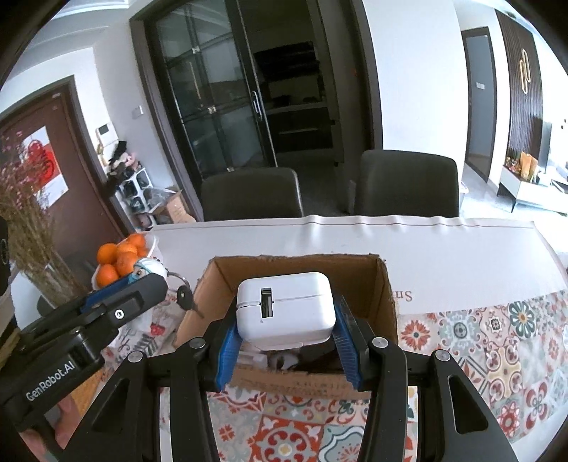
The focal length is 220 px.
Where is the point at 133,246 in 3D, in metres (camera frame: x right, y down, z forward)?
(-0.435, 0.004, 0.508)

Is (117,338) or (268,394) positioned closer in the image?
(268,394)

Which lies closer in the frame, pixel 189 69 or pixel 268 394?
pixel 268 394

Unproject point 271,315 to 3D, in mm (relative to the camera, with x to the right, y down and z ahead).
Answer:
(-7, 30, 88)

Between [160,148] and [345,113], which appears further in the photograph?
[160,148]

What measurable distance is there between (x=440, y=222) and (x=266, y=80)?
3.27 metres

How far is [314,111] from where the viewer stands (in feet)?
8.80

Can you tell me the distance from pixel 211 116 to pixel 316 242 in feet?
4.46

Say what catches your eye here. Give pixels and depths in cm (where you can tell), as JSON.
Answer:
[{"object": "box", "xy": [387, 302], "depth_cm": 21.3}, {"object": "key", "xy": [185, 297]}, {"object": "counter", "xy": [479, 345]}]

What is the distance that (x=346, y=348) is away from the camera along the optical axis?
0.08m

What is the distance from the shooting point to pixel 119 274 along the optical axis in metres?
0.43

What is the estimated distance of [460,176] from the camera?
3.602ft

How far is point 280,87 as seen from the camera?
8.662ft

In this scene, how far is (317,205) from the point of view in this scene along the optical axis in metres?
1.97

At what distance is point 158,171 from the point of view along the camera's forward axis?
157.4 centimetres

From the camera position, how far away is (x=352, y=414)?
22.9 cm

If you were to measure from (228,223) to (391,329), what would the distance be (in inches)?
22.74

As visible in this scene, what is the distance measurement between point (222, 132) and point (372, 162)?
46.72 inches
